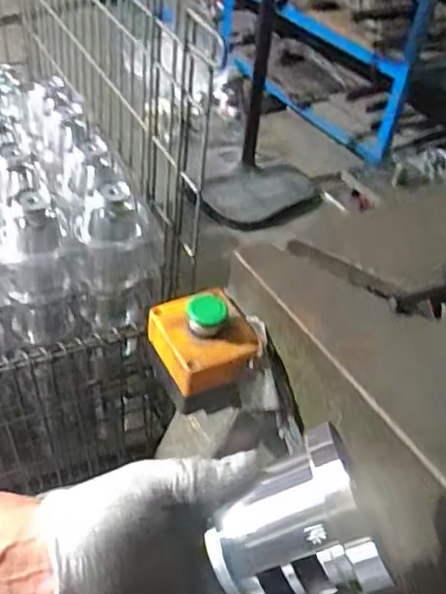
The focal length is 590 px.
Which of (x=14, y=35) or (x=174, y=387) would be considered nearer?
(x=174, y=387)

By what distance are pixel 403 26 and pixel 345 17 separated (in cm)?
25.6

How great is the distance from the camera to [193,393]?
0.485 metres

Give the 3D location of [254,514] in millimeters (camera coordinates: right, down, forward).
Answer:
(16, 113, 299)

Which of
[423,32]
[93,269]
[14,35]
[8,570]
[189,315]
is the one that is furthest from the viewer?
[14,35]

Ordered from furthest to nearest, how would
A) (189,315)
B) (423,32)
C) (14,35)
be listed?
(14,35), (423,32), (189,315)

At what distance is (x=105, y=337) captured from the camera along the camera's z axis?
0.807 meters

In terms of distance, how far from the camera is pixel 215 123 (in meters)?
2.083

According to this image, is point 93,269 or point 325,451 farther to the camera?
point 93,269

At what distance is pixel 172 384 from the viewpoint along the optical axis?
1.619 ft

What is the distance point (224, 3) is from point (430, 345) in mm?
2260

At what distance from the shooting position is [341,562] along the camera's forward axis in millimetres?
281

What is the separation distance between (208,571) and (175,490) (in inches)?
2.25

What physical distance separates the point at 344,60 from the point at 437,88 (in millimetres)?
450

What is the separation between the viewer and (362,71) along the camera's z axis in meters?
2.135

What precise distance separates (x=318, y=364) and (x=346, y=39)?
5.655 ft

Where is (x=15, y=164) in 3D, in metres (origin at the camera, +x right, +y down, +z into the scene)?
(-0.278, -0.177, 0.793)

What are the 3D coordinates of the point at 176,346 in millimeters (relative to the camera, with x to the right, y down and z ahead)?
(-38, 41, 483)

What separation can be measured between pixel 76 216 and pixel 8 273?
0.127m

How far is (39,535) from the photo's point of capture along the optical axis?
292 mm

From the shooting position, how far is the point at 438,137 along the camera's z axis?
194.3 centimetres

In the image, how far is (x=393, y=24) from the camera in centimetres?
174.7

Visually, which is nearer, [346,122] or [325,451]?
[325,451]
